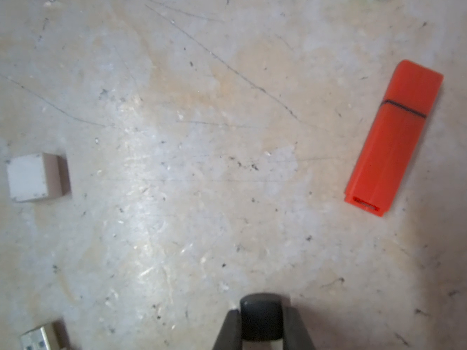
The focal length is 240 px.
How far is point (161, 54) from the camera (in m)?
0.10
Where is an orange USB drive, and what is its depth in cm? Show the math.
Pixel: (415, 82)
Edges: (371, 128), (415, 147)
Size in pixels = sqrt((415 - 371)^2 + (147 - 128)^2) = 48 px
Real size: about 1.8 cm
Distance from the camera = focal length * real size / size in pixels = 240 * 1.8 / 48 = 9.0 cm
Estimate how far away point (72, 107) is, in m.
0.10
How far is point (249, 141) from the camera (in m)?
0.10
